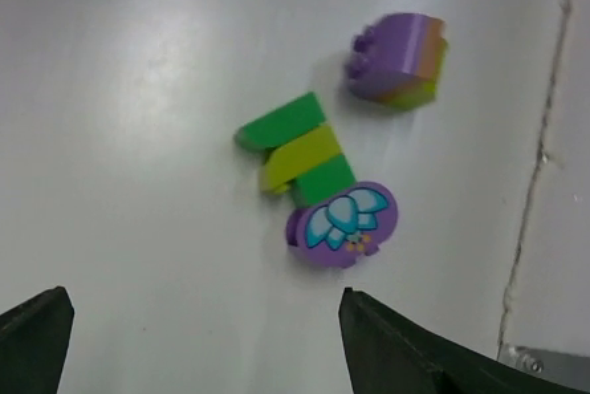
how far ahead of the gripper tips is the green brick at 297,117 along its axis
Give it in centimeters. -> 15.9 cm
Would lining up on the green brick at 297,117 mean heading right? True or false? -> true
